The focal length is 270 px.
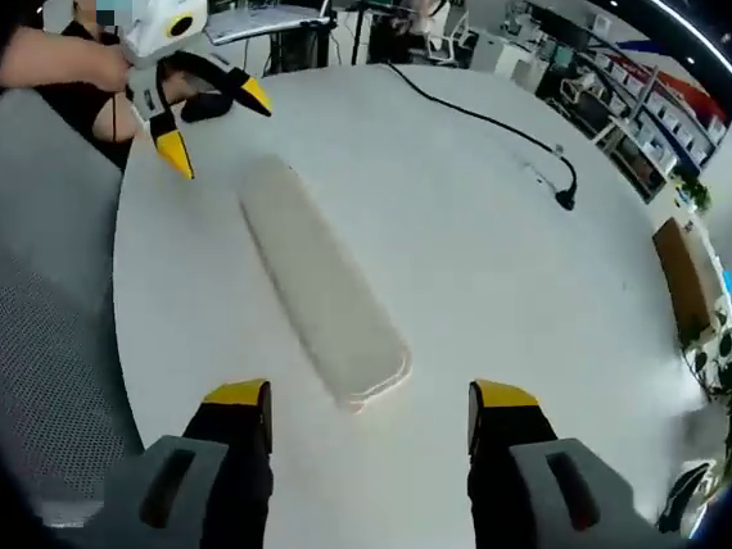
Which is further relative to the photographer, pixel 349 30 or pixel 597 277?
pixel 349 30

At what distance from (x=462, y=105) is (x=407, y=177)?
32.5cm

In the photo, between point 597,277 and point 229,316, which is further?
point 597,277

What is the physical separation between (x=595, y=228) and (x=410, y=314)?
0.390 m

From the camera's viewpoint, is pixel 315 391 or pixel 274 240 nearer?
pixel 315 391

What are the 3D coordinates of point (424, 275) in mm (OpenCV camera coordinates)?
(53, 1, 244)

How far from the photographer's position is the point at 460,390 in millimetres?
196

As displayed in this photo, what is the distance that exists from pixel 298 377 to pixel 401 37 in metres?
2.616

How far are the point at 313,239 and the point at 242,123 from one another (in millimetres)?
254

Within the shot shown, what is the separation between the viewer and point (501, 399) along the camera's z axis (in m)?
0.081

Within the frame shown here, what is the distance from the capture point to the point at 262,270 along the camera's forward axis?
22.4 centimetres

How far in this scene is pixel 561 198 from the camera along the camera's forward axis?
33.8 centimetres

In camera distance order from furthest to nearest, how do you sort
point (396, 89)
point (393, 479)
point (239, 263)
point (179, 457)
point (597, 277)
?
1. point (396, 89)
2. point (597, 277)
3. point (239, 263)
4. point (393, 479)
5. point (179, 457)

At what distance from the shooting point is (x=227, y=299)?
20.5 cm

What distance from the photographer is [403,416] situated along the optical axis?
181mm

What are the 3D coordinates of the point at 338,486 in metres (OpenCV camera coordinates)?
(-0.019, 0.151, 0.149)

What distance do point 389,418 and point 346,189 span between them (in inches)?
8.98

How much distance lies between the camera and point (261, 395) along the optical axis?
0.092 metres

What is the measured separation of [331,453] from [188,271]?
19.6cm

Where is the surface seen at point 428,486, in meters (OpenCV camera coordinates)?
(0.047, 0.161, 0.154)

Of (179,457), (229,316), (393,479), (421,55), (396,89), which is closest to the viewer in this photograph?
(179,457)

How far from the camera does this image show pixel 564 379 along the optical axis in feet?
0.679

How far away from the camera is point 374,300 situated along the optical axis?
0.736 ft
